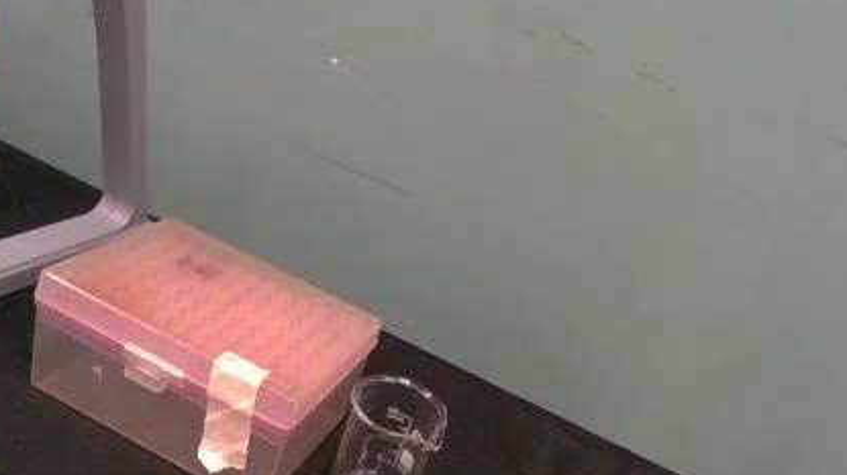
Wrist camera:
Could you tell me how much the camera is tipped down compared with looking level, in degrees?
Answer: 23
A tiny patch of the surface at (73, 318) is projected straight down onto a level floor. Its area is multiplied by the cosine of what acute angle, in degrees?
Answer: 87
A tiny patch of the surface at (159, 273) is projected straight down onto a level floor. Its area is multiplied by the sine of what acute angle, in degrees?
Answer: 86
